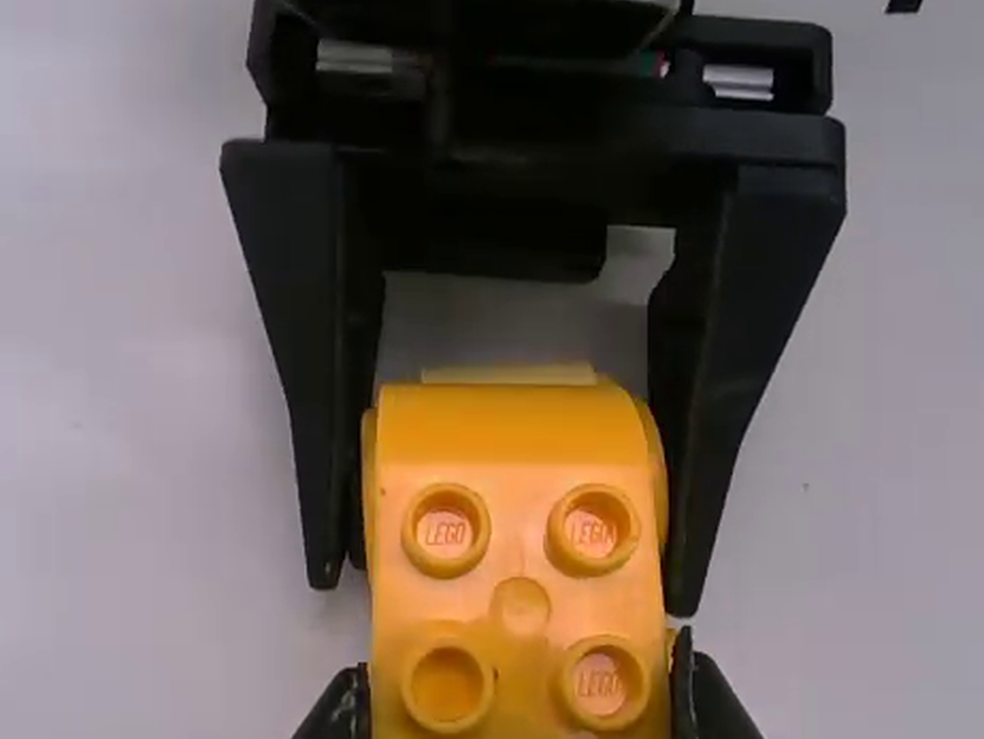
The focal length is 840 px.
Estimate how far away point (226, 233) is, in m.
0.209
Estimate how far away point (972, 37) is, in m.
0.262
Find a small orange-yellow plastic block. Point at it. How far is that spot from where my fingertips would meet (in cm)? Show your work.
Where the fingertips would meet: at (482, 716), depth: about 9.5 cm
Small orange-yellow plastic block: at (514, 497), depth: about 9.4 cm
Forward = object depth - fingertip depth = 9.4 - 9.5 = -0.1 cm
Right of the fingertips: about 0.4 cm
Down from the fingertips: about -2.5 cm
Distance = sqrt(forward^2 + right^2 + down^2) = sqrt((-0.1)^2 + 0.4^2 + (-2.5)^2) = 2.5 cm
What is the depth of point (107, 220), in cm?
20.9
